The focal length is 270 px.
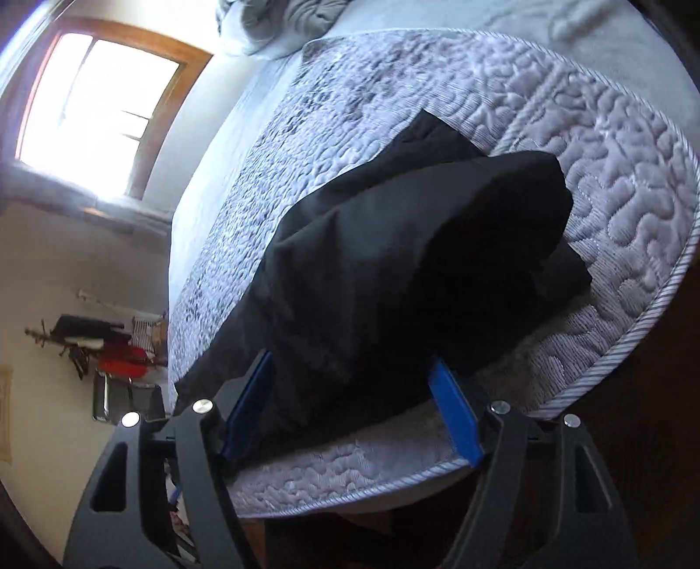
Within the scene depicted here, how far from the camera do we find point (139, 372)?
1696 mm

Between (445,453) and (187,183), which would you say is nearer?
(445,453)

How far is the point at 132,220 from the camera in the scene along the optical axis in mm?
1576

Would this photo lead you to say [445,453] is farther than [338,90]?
No

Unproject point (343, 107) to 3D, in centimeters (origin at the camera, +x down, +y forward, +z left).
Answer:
(-26.1, 32.4, 1.2)

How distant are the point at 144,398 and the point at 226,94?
236.3 cm

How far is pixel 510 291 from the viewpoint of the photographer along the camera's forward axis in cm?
13.3

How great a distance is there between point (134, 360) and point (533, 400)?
2596mm

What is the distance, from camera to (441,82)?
0.20 m

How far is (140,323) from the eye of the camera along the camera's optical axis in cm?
210.7

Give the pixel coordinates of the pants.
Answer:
(416,262)

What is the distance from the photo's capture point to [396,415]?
18.6 cm

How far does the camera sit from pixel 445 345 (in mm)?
158

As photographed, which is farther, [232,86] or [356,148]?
[232,86]

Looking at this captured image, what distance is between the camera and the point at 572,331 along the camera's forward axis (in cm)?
11.0

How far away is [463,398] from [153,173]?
234.2 centimetres

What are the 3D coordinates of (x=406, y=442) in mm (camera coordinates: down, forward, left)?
(115, 175, -41)

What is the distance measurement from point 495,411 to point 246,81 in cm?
209.4
